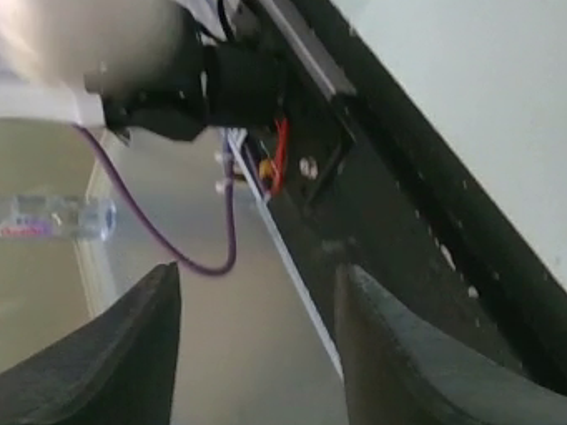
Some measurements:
Question: does the spot at (177, 186) exceed 300 millimetres in distance from the camera
(Y/N)
Answer: Y.

Question: does the spot at (200, 52) exceed 200 millimetres in distance from the camera
(Y/N)
Answer: Y.

Question: does the spot at (285, 136) exceed 200 millimetres in distance from the camera
(Y/N)
Answer: Y.

